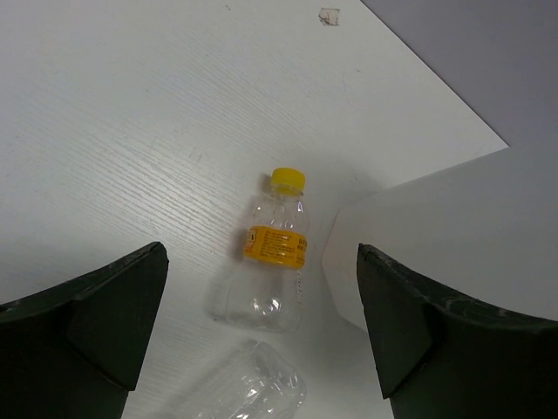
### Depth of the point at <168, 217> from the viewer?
The camera is 30.2 cm from the point at <168, 217>.

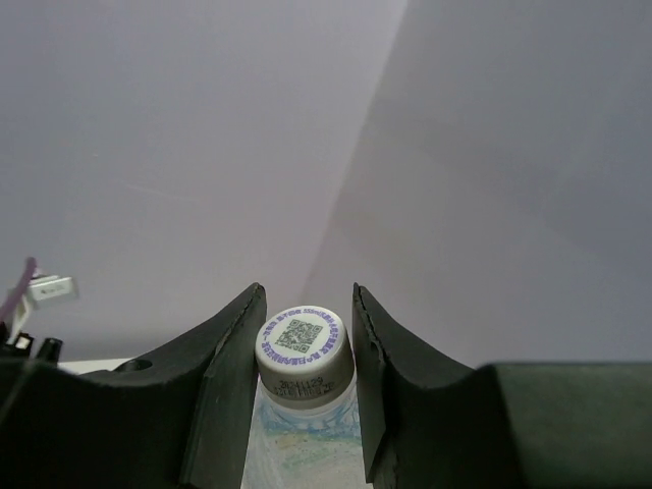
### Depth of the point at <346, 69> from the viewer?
The camera is 66.7 cm from the point at <346, 69>.

